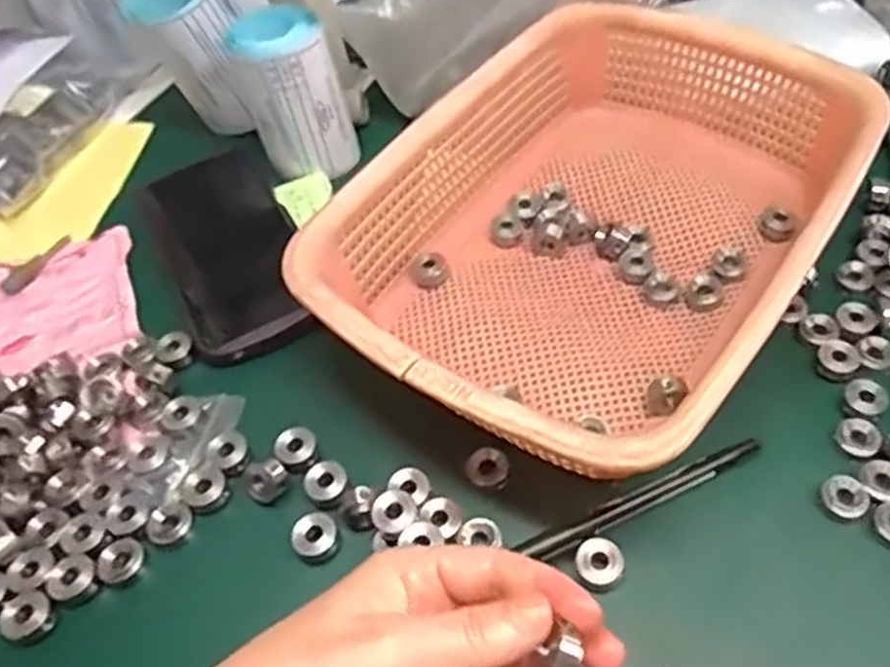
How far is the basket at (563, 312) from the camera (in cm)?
40.9
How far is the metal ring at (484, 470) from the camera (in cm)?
35.8
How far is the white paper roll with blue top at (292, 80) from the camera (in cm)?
48.8
